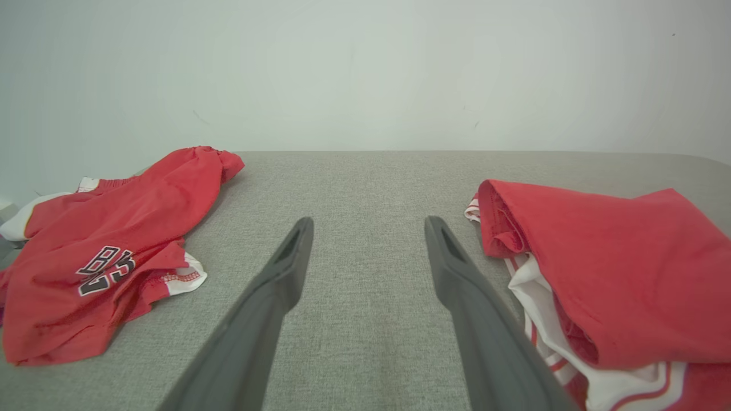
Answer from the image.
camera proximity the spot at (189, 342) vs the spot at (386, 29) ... The spot at (189, 342).
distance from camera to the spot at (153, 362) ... 6.7 inches.
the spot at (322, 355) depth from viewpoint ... 6.9 inches.
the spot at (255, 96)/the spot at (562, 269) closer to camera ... The spot at (562, 269).
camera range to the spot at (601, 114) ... 23.4 inches.
